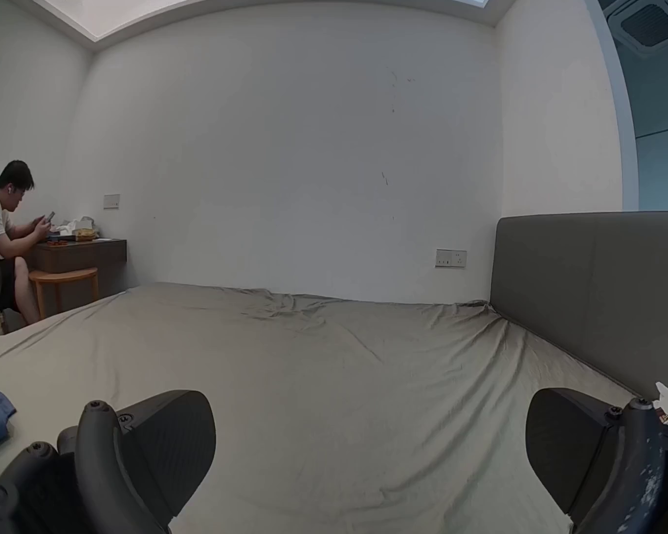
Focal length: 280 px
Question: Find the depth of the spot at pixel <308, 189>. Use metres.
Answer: That's 1.413m.

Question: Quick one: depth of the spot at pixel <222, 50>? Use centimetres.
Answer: Roughly 132.3cm.

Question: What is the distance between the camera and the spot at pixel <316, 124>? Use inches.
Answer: Depth: 53.7in.

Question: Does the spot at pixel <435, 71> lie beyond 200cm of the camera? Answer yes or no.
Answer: no

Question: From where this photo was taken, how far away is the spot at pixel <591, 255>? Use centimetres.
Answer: Somewhere near 61.5cm.

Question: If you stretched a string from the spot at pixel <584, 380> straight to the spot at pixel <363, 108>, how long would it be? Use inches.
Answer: 61.1in or so.

